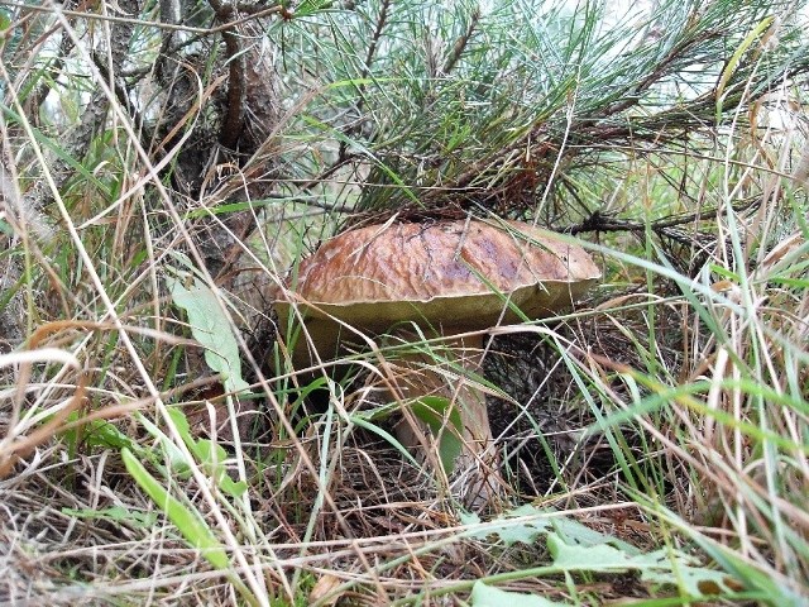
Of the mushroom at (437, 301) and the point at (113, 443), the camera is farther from the mushroom at (437, 301).
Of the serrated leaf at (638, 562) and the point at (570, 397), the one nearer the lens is the serrated leaf at (638, 562).
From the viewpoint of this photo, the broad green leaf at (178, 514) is 347 millimetres away.
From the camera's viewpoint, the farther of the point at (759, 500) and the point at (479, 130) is the point at (479, 130).
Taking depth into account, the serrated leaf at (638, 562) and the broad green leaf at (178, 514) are 163 millimetres apart.
